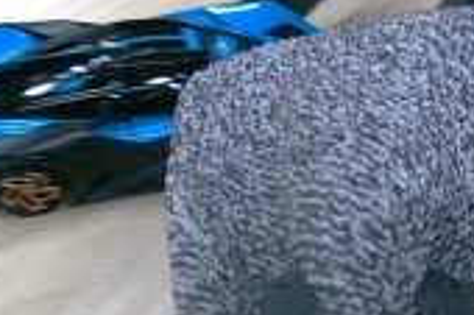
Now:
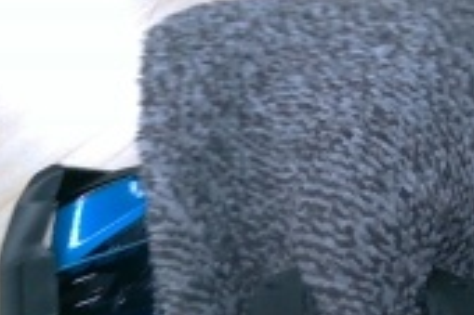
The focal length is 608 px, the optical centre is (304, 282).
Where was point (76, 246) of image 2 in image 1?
out of view
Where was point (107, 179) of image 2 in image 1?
out of view
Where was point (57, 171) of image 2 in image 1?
out of view
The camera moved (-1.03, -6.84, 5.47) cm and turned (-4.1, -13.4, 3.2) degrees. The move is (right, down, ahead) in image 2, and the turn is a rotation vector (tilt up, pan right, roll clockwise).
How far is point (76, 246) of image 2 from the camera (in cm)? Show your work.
In image 1: out of view, so can't triangulate
Estimated depth ≈ 15.0 cm
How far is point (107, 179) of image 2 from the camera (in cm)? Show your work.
In image 1: out of view, so can't triangulate
Estimated depth ≈ 15.9 cm
